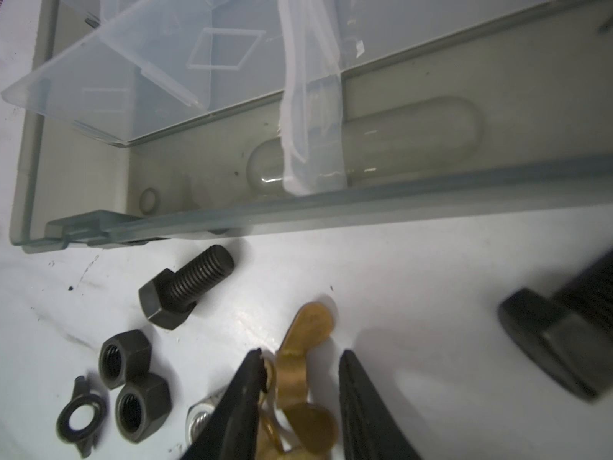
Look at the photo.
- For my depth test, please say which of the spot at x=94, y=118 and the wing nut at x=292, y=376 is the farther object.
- the spot at x=94, y=118
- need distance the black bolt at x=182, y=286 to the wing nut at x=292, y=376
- 6.0 centimeters
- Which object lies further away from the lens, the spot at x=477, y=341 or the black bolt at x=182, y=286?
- the black bolt at x=182, y=286
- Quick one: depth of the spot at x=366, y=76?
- 10.5 centimeters
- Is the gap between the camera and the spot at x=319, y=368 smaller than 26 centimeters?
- yes
